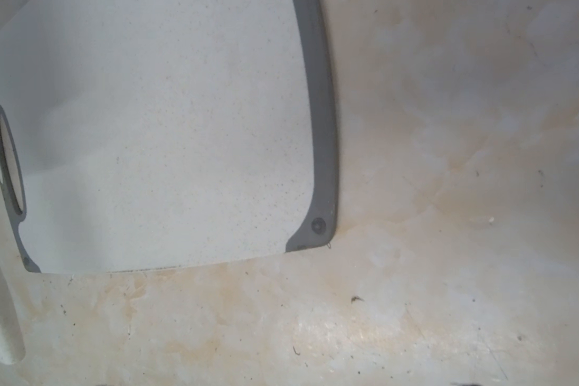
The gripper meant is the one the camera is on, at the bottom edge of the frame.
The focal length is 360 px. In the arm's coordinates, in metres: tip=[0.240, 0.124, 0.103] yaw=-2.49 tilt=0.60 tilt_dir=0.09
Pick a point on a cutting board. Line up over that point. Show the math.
Cutting board: at (155, 74)
Spot straight below the gripper: (382, 265)
Gap right in the image: about -0.147 m
Gap up in the image: about 0.091 m
Image right, in the arm's axes = (cos(yaw), sin(yaw)) = (cos(-2.49), sin(-2.49)) = (-0.795, -0.606)
Image up, in the arm's axes = (-sin(yaw), cos(yaw)) = (0.606, -0.795)
Move = gap right * image right + gap up * image up = -0.147 * (-0.795, -0.606) + 0.091 * (0.606, -0.795) = (0.172, 0.017) m
New position = tip + move = (0.240, 0.124) + (0.172, 0.017) = (0.412, 0.141) m
Distance to move = sqrt(0.172^2 + 0.017^2) = 0.173 m
Lined up already (within 0.02 m)? 0.173 >= 0.02, so no
